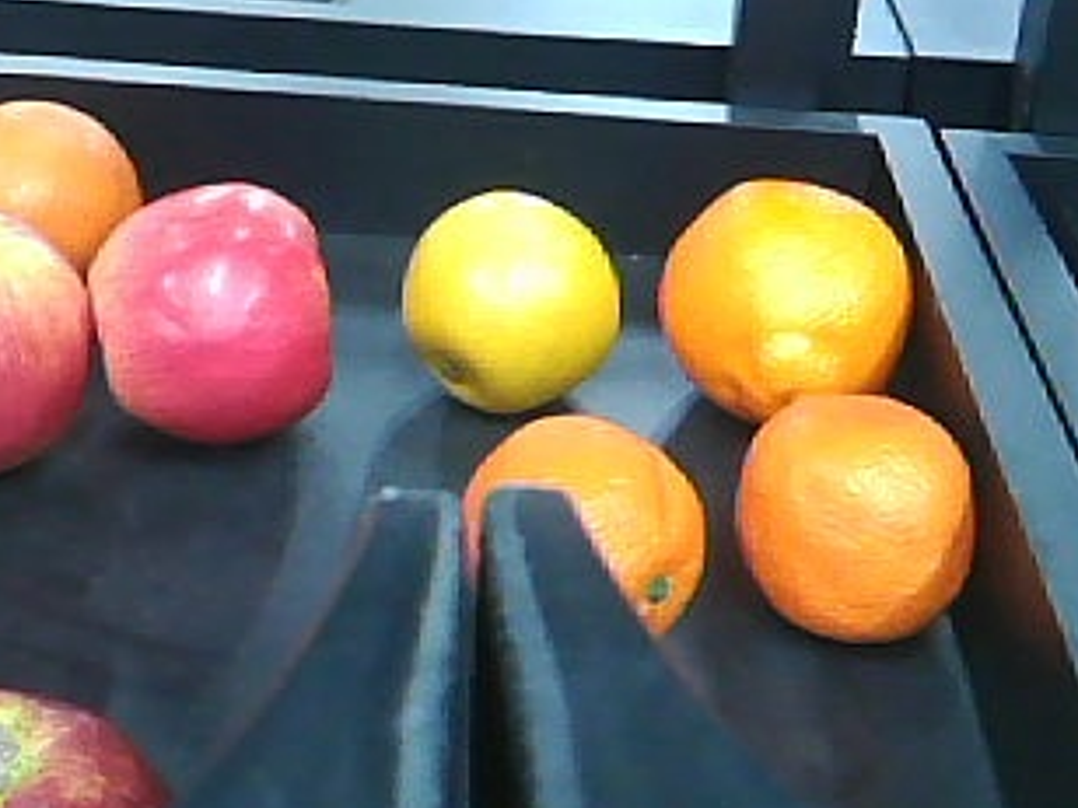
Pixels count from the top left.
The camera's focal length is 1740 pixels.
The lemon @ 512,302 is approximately 8.0 cm in width.
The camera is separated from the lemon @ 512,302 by 63.3 cm.
